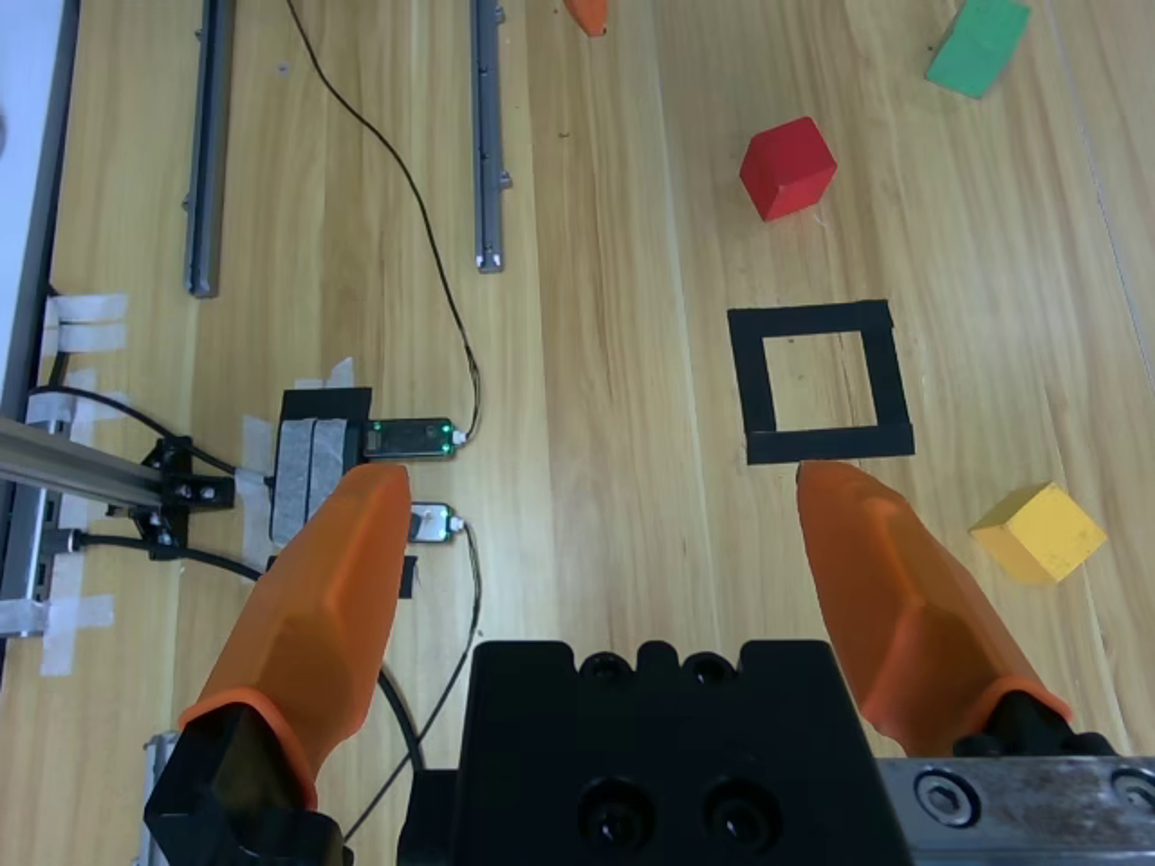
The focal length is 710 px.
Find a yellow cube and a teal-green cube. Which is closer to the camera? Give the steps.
Yellow cube: pixel (1036, 531), depth ≈ 37.6 cm
Teal-green cube: pixel (988, 27), depth ≈ 44.9 cm
Compare the depths: 37.6 < 44.9
Closer: yellow cube
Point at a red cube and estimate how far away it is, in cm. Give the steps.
Location: (787, 166)
Edge pixels: (746, 189), (827, 148)
Apparent span = √((827 − 746)² + (189 − 148)²) = 91 px
Actual span ≈ 5.4 cm
Distance from the camera = focal length × actual span ÷ apparent span = 710 × 5.4 ÷ 91 = 42.1 cm
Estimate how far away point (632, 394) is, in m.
0.44
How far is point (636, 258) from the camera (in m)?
0.46
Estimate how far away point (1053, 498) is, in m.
0.38
